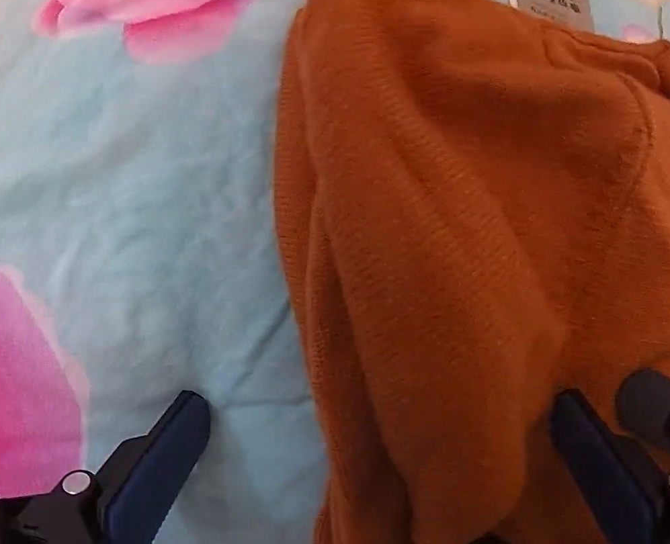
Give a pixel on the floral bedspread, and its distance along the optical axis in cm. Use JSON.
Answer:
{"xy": [47, 144], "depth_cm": 9.2}

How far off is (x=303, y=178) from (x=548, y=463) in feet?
0.31

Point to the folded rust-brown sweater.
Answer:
(484, 258)

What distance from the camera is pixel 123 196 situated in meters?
0.10

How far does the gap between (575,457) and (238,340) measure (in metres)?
0.09

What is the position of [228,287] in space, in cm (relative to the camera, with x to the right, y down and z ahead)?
(-2.6, 0.4, 10.0)

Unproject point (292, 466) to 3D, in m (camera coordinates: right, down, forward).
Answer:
(-0.012, 0.049, 0.096)

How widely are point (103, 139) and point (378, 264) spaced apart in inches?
3.26

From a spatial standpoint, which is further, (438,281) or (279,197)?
(279,197)

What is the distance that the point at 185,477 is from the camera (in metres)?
0.09

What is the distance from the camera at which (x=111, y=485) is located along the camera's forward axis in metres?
0.07

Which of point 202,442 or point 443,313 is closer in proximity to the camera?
point 443,313

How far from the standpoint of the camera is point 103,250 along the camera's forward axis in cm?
9.3

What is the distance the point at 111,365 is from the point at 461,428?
8.1 cm

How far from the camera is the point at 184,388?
0.09 meters

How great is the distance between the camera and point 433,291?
0.229 ft

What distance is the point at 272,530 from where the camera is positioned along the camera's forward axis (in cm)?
9.2

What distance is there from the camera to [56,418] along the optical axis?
8.4 cm

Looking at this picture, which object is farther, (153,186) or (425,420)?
(153,186)
